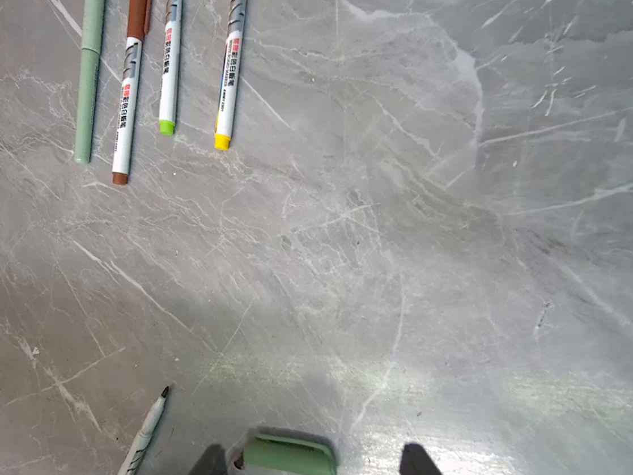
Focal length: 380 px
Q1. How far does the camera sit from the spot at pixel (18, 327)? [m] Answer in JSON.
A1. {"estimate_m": 0.314}

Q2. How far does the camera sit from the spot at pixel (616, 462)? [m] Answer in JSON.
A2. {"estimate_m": 0.185}

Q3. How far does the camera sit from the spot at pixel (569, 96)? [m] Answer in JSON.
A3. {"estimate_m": 0.201}

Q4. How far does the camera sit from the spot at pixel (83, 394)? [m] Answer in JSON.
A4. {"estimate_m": 0.289}

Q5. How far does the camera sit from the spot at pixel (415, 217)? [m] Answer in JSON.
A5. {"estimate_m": 0.221}

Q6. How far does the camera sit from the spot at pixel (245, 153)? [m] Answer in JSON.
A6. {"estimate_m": 0.258}

